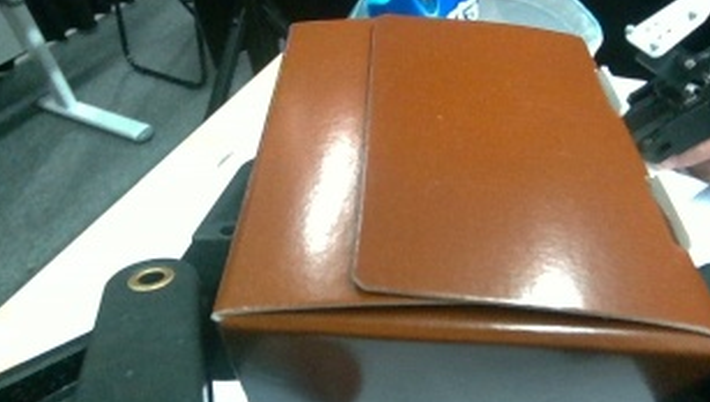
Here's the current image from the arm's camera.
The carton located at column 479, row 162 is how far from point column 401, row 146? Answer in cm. 1.3 centimeters.
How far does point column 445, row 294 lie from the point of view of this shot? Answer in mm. 62 millimeters.
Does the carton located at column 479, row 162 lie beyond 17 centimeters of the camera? No.
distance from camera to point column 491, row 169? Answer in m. 0.077 meters.
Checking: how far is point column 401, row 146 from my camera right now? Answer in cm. 8.0 centimeters.
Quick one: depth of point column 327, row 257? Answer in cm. 6.7 centimeters.
